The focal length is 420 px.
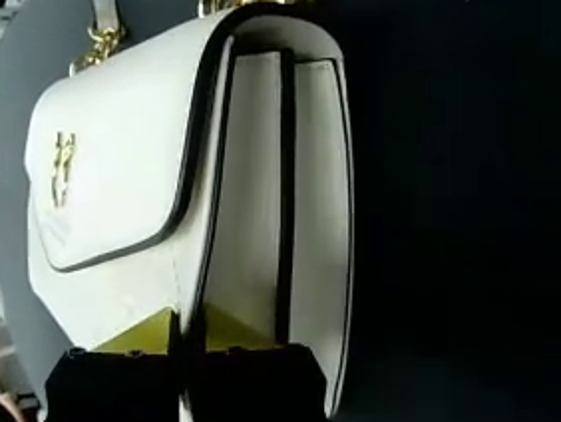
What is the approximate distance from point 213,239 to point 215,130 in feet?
0.096

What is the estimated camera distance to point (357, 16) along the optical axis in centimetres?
12.1

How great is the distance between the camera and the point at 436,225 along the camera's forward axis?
0.114 meters

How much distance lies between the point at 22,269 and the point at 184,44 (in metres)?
0.604

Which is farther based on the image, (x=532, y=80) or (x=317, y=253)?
(x=317, y=253)

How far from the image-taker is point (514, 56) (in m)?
0.090

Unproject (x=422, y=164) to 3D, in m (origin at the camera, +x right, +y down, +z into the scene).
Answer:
(0.041, -0.012, 0.114)

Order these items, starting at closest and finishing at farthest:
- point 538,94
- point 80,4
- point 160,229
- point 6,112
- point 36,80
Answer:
point 538,94, point 160,229, point 80,4, point 36,80, point 6,112

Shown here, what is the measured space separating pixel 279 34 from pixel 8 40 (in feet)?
2.204

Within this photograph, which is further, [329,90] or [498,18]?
[329,90]

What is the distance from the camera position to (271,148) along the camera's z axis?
0.394ft

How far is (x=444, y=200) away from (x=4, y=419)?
10.237 feet

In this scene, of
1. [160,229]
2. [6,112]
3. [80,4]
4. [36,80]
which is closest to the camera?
[160,229]

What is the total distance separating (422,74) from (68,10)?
1.096 ft

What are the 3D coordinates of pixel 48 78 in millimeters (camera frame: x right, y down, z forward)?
(-233, -132, 365)

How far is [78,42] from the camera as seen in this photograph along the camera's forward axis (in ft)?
0.969

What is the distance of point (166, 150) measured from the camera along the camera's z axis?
0.115m

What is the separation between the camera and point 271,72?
11.7 cm

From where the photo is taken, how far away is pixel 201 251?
110mm

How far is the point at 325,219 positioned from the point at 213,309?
0.138 feet

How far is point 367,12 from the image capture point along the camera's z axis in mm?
118

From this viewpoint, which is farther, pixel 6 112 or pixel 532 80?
pixel 6 112

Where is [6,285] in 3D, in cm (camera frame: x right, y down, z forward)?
(-56.3, 17.9, 74.7)
